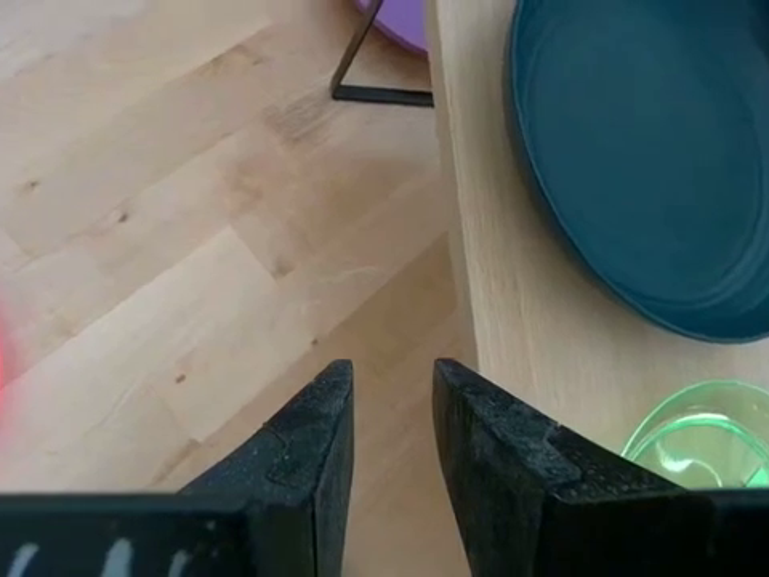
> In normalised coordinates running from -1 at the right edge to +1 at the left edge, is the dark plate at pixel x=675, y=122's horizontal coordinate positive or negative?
Negative.
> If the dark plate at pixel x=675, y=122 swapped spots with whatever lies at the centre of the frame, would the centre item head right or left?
Right.
